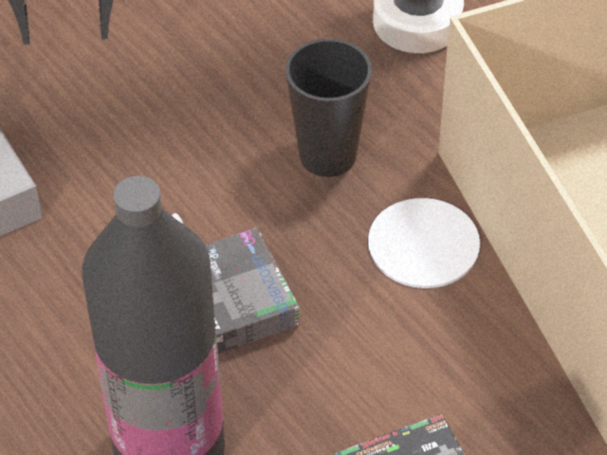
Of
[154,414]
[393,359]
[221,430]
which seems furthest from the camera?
[393,359]

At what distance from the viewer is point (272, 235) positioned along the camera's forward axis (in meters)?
1.482

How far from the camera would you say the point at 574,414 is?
1365mm

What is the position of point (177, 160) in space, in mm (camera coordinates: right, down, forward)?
(-113, -60, 1536)

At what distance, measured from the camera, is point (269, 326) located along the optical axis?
140.4cm

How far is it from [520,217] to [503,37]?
0.536 feet

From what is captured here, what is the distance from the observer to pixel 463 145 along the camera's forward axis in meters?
1.469

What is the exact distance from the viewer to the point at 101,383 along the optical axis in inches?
49.15

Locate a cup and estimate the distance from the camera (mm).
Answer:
[330, 118], 1450 mm

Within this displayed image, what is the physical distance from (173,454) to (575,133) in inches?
19.99

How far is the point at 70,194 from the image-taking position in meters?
1.512

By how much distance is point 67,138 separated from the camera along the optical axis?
1553 millimetres

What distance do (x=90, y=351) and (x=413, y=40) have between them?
43.8 centimetres

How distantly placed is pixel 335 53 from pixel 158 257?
414mm

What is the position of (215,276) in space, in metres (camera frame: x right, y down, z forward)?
(-0.073, 0.041, 1.420)

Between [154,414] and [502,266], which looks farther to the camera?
[502,266]

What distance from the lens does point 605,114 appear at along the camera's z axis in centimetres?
156.4

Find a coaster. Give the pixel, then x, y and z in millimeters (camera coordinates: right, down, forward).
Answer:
(424, 243), at (104, 13, 1470)

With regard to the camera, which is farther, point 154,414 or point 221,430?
point 221,430
